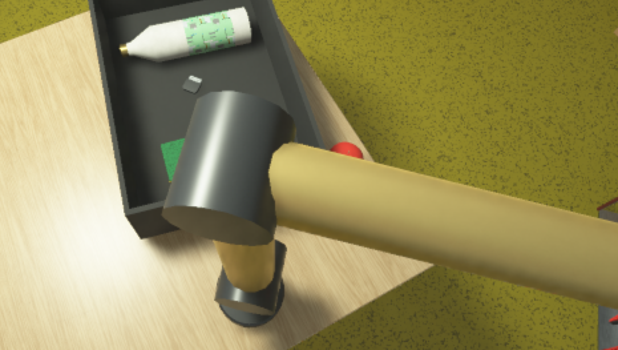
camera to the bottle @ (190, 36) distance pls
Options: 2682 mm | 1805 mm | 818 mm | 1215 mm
1215 mm
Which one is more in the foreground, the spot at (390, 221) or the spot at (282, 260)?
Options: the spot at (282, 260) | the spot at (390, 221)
the spot at (390, 221)
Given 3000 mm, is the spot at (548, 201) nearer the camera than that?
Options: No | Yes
Yes
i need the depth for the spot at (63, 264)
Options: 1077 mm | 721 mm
1077 mm
